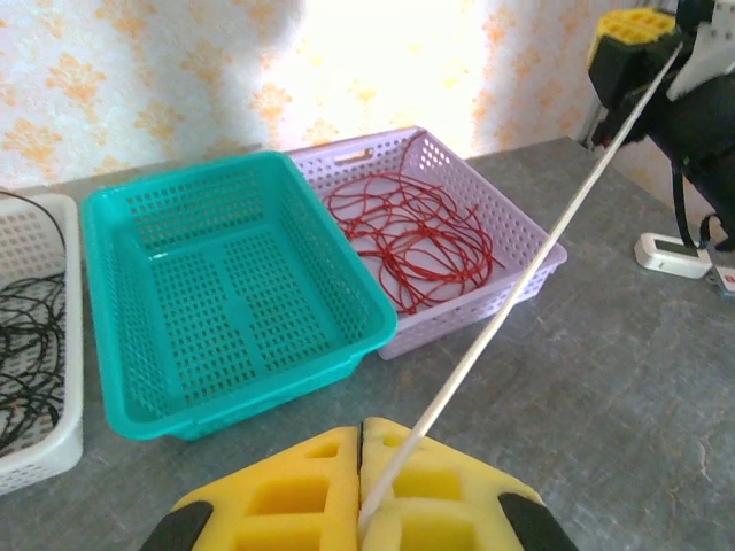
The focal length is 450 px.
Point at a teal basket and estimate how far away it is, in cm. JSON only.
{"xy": [236, 303], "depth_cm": 56.6}
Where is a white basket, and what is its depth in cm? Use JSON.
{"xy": [31, 251], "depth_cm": 55.8}
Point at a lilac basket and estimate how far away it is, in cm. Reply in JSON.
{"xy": [330, 165], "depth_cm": 69.3}
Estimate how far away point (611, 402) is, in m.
0.497
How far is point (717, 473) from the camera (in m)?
0.448
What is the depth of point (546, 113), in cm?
82.9
